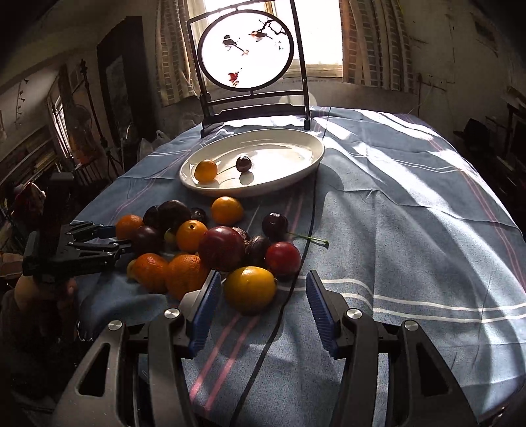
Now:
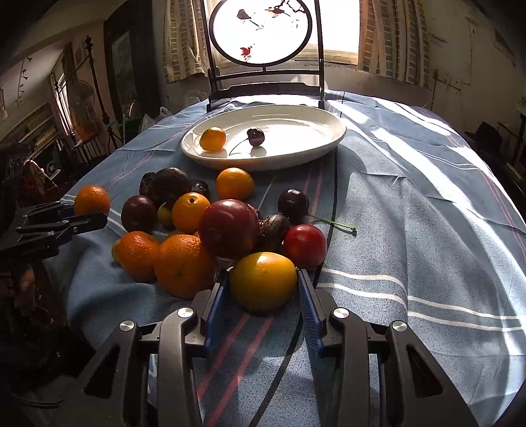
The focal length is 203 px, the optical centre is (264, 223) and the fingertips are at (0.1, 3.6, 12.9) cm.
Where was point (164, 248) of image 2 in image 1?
[172, 265]
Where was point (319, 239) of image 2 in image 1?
[293, 253]
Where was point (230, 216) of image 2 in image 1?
[221, 240]
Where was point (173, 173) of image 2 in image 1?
[174, 205]
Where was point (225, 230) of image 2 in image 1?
[218, 250]
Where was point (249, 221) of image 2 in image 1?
[236, 243]
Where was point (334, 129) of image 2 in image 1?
[314, 151]
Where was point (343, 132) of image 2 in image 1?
[321, 154]
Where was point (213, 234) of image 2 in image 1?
[209, 254]
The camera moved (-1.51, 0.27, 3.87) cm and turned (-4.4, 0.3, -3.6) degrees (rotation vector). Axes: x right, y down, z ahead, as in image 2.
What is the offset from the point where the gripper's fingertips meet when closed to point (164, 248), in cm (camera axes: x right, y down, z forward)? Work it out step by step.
Match in image 1: (172, 265)
Lens distortion: small
Corrected for the turn = (172, 265) rotated by (4.4, -0.3, 3.6) degrees = (170, 243)
Disparity in x = 170 − 164 = 6 px, too small to triangulate
Depth by eye ≈ 12.0 cm
Right of the camera ≈ -6.5 cm
Down from the camera ≈ 1.6 cm
From the fingertips = (right, down, depth) − fingertips = (-6.5, 1.6, 12.0) − (0.1, 3.6, 12.9) = (-6.6, -2.0, -0.9) cm
Would closing now pinch that exact spot? no
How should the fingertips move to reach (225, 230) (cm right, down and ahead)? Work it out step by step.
Match in image 1: (218, 250)
Lens distortion: small
Corrected for the turn = (218, 250) rotated by (4.4, -0.3, 3.6) degrees = (216, 231)
Disparity in x = 216 − 225 = -9 px, too small to triangulate
Depth by eye ≈ 11.4 cm
Right of the camera = (x − centre x) × depth ÷ focal length = (225 − 264) × 11.4 ÷ 203 = -2.2 cm
Down from the camera = (y − centre y) × depth ÷ focal length = (230 − 223) × 11.4 ÷ 203 = 0.4 cm
From the fingertips = (right, down, depth) − fingertips = (-2.2, 0.4, 11.4) − (0.1, 3.6, 12.9) = (-2.3, -3.2, -1.5) cm
Would closing now pinch that exact spot? no
